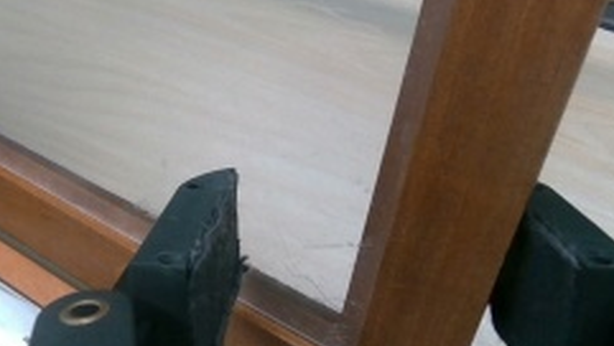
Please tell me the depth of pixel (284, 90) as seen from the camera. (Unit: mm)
244 mm
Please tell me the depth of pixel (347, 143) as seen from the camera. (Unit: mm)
222 mm
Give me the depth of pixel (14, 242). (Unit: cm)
15.0 cm
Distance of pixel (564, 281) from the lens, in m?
0.071 m
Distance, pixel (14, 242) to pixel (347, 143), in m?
0.124 m
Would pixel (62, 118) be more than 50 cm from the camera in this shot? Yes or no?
no
